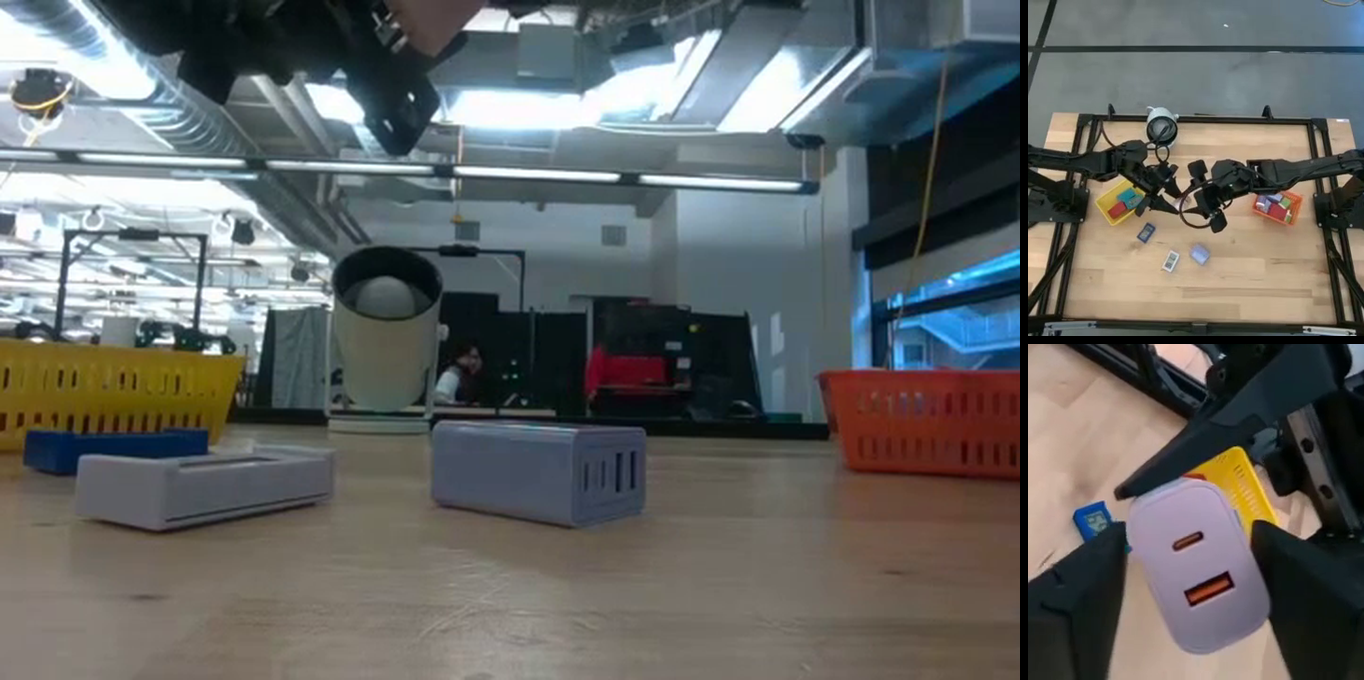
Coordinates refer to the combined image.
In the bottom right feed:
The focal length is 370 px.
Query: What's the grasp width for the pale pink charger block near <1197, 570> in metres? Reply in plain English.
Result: About 0.028 metres.
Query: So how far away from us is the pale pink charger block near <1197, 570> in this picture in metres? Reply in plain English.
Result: The depth is 0.095 metres.
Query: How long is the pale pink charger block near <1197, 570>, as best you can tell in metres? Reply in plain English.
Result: Around 0.045 metres long.
